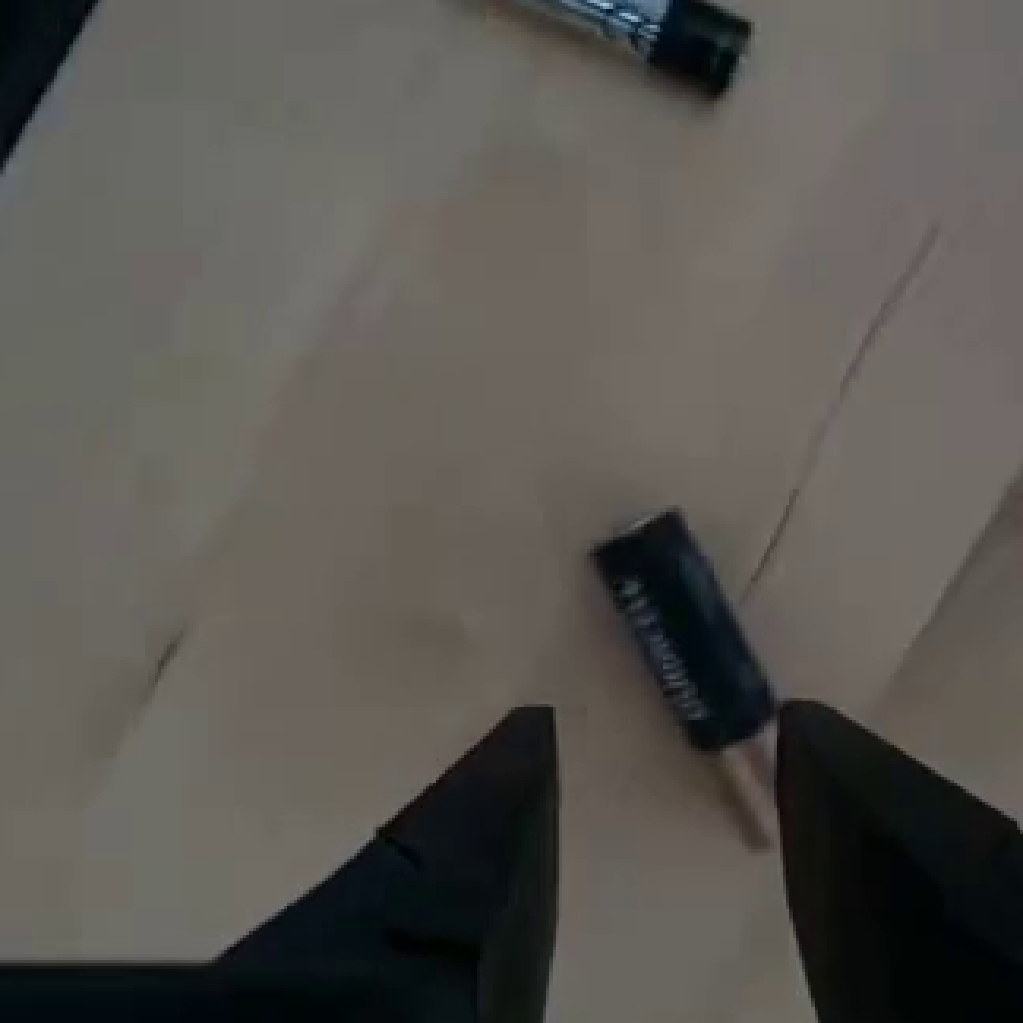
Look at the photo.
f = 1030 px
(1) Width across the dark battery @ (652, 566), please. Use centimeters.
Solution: 1.4 cm, roughly.
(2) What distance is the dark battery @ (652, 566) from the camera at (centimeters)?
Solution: Maybe 14.5 cm.
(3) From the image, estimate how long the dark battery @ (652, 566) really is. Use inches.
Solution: About 1.4 in, I think.
